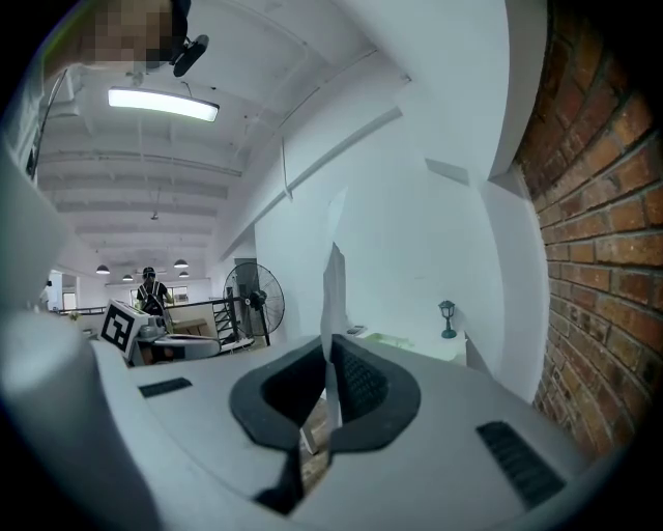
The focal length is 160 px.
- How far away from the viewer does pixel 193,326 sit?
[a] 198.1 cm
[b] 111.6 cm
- [a]
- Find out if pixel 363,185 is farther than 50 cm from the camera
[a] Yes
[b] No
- [a]
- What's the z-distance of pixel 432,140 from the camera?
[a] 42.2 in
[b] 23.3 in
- [b]
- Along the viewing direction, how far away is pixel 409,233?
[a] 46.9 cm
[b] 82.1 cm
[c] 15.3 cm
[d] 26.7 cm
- [b]
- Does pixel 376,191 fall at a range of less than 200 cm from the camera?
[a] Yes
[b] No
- [a]
